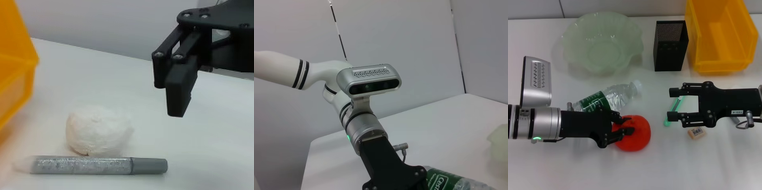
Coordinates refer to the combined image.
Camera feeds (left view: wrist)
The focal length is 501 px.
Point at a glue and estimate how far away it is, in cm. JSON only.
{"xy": [95, 164], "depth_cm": 41.2}
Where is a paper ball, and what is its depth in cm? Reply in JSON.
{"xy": [98, 131], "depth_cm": 44.9}
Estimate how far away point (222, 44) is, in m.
0.291
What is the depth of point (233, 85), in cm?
69.3
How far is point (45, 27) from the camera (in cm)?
79.9
